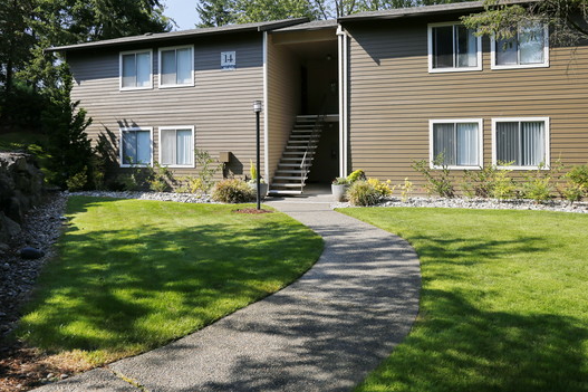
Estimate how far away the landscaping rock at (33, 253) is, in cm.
619.5
